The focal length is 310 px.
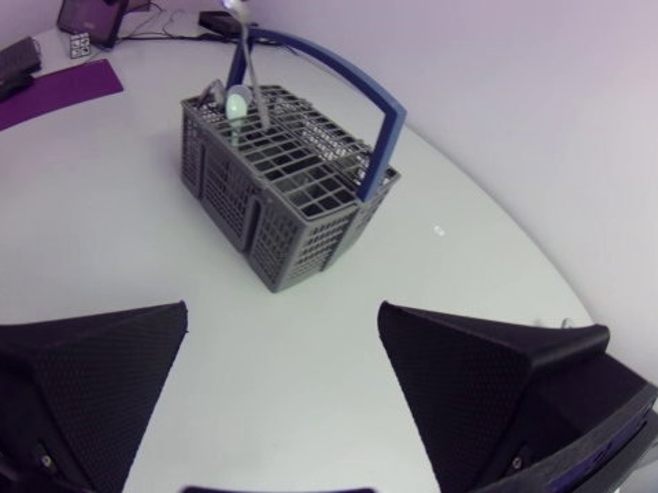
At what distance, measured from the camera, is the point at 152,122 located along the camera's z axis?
436 millimetres

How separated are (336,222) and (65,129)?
1.598 feet

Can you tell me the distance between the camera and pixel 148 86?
1.661 ft

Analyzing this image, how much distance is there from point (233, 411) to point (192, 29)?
3.809 feet

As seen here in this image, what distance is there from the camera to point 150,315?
71mm

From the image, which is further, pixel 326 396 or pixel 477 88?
pixel 477 88

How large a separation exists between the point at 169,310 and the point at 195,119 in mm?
264

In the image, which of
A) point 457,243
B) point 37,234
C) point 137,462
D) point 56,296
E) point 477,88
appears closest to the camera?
point 137,462

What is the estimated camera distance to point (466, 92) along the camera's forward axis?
23.74 inches

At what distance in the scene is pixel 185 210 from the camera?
0.35m

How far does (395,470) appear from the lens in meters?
0.24

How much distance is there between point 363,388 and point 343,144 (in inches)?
10.18

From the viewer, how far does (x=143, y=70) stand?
54.6cm

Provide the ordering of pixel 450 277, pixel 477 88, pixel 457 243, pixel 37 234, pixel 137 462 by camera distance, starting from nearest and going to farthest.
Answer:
pixel 137 462
pixel 37 234
pixel 450 277
pixel 457 243
pixel 477 88

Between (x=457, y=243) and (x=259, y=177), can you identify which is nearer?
(x=259, y=177)

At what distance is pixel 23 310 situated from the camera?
0.20 m

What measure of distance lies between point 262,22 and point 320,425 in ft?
3.90

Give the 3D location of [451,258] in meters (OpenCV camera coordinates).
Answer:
(0.194, 0.020, 0.465)

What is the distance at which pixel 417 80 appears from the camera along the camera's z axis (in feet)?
2.20

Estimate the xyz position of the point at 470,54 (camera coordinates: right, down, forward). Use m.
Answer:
(0.335, -0.418, 0.548)

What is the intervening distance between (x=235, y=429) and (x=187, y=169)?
30.4cm

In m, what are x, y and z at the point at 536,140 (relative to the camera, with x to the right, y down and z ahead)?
(0.460, -0.217, 0.538)

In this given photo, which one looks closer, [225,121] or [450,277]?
[225,121]
